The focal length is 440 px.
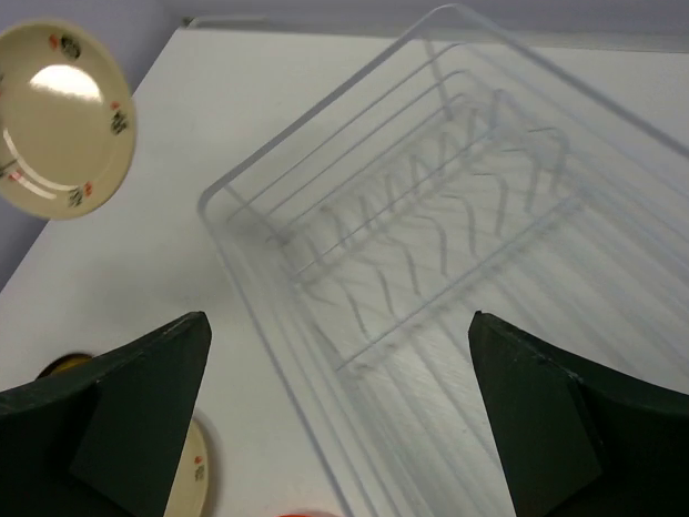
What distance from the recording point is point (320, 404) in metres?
0.406

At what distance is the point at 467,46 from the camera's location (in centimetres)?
51.7

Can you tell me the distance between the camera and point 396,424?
0.377 meters

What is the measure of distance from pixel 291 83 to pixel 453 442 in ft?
1.626

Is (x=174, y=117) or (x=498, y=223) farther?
(x=174, y=117)

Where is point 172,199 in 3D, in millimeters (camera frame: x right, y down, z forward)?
(-240, -83, 604)

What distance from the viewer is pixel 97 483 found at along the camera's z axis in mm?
81

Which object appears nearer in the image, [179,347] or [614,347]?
[179,347]

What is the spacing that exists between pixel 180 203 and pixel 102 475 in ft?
1.816

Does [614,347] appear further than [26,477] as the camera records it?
Yes

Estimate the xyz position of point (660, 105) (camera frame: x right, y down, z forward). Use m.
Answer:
(0.291, -0.141, 0.404)

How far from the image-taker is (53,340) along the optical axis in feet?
1.904

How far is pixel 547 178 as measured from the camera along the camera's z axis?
0.417 m

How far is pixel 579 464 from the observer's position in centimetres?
8.0

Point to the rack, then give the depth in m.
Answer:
(318, 105), 0.528 m

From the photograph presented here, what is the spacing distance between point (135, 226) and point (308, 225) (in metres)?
0.278

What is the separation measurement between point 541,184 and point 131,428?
1.352 feet

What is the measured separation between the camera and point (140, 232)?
602 mm
